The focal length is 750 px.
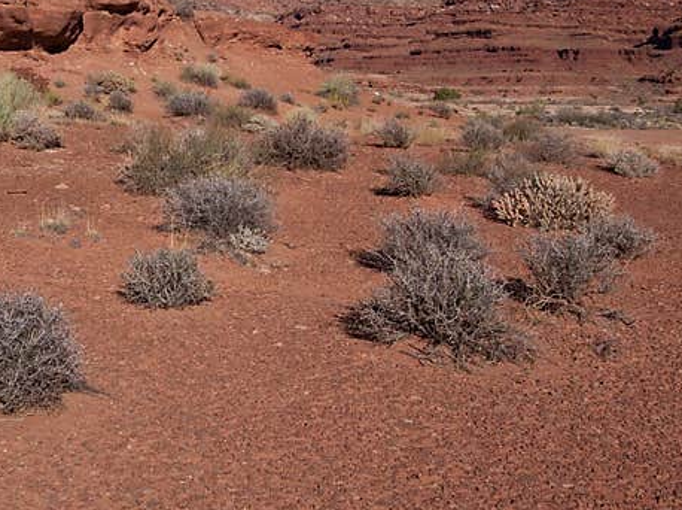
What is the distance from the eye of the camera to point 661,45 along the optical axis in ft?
199

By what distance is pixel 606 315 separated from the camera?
673 cm

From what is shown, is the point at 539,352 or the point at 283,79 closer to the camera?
the point at 539,352

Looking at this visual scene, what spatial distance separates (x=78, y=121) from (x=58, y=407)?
11.1 metres

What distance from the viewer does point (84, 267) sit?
673 centimetres

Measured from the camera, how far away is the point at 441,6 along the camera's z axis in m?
75.9

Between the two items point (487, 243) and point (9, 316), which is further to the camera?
point (487, 243)

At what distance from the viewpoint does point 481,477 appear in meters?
3.83

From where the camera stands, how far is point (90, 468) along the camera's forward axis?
351 centimetres

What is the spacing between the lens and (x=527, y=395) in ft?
16.3

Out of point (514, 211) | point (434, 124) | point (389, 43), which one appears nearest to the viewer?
point (514, 211)

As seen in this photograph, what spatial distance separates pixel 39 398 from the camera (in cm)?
402

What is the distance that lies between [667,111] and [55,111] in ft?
126

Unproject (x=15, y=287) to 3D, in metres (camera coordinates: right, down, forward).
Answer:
(-2.62, 0.27, 5.81)

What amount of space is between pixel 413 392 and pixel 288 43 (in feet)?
78.1

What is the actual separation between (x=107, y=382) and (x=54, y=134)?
8.38 m

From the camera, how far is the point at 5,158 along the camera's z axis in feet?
34.7

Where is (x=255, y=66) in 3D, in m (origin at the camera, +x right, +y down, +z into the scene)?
(-2.81, -6.19, 23.93)

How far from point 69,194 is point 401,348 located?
5.49m

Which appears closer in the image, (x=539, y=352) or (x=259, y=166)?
(x=539, y=352)

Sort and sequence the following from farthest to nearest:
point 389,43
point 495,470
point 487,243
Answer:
point 389,43 > point 487,243 > point 495,470

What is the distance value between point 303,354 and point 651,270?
15.4ft

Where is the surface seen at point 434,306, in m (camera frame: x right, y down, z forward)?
(0.65, 0.35, 5.58)
